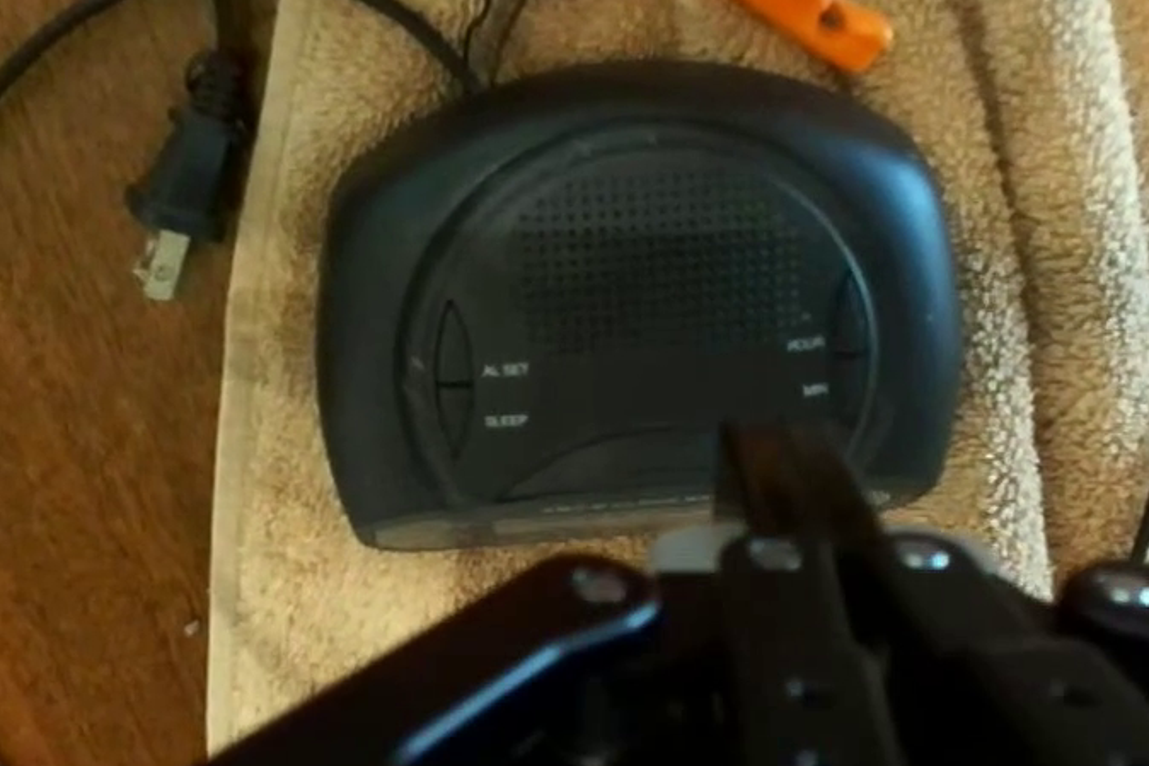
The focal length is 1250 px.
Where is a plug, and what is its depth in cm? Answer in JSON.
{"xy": [179, 191], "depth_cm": 26.4}
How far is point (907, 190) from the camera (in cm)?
25.5
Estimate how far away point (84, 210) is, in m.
0.280
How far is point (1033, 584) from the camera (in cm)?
30.3
